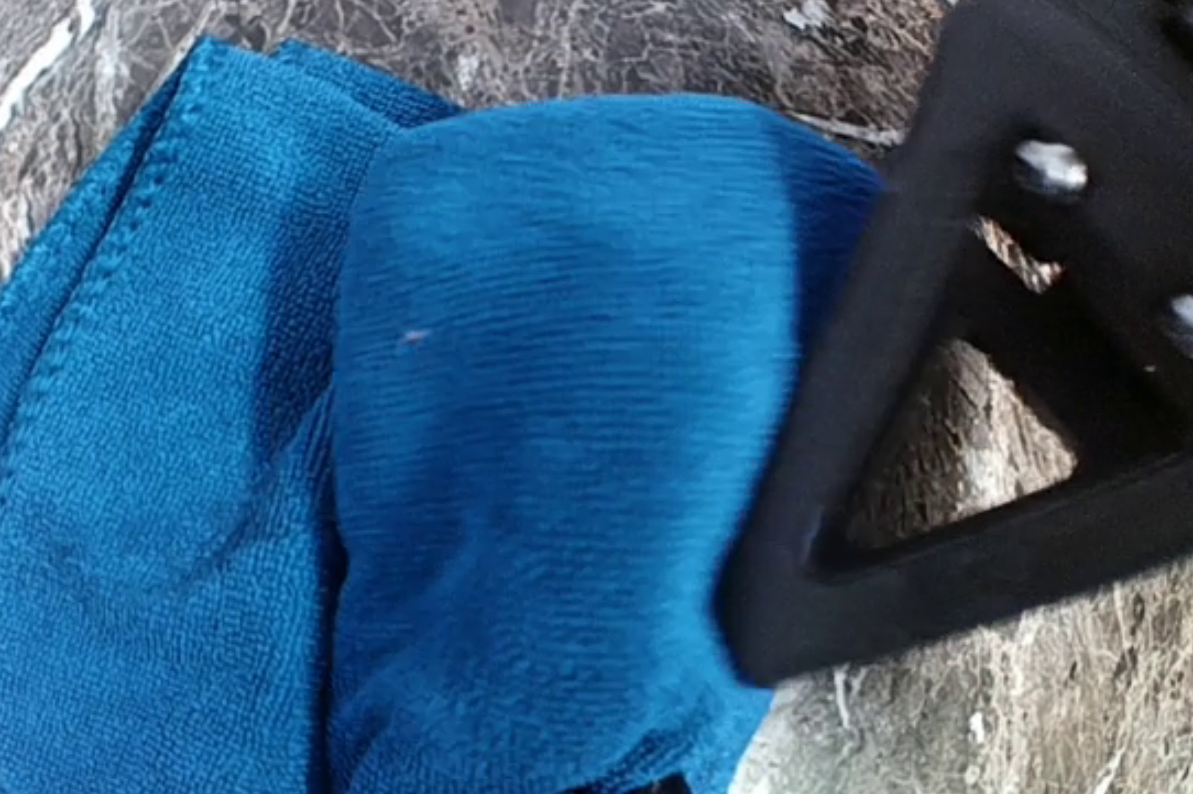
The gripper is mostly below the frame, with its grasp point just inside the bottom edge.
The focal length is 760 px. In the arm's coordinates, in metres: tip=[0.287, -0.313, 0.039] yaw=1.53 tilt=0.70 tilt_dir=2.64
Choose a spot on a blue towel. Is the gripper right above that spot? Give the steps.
Blue towel: at (337, 460)
Where the gripper would land: (613, 791)
Error right in the picture ~ -0.036 m
Error up in the picture ~ 0.047 m
Picture right, in the arm's axes = (cos(yaw), sin(yaw)) = (cos(1.53), sin(1.53)) = (0.041, 0.999)
Picture up, in the arm's axes = (-sin(yaw), cos(yaw)) = (-0.999, 0.041)
Move = error right * picture right + error up * picture up = -0.036 * (0.041, 0.999) + 0.047 * (-0.999, 0.041) = (-0.048, -0.034) m
Goal = tip + move = (0.287, -0.313) + (-0.048, -0.034) = (0.239, -0.347) m
Length of the move = sqrt((-0.048)**2 + (-0.034)**2) = 0.059 m
Lined up (within 0.02 m)? 0.059 >= 0.02, so no
